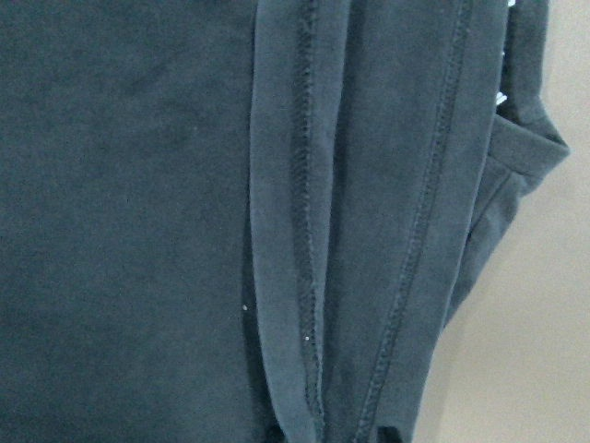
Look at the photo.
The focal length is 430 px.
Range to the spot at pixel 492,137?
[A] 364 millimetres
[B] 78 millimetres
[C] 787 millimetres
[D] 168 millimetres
D
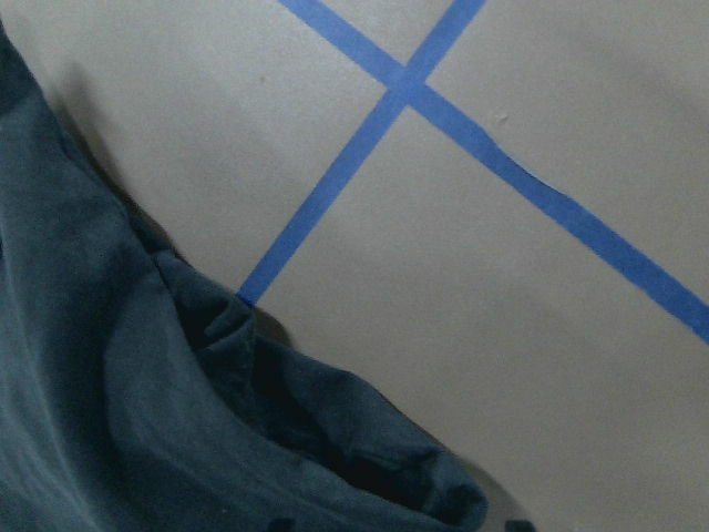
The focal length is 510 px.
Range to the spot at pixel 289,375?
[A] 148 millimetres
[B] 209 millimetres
B
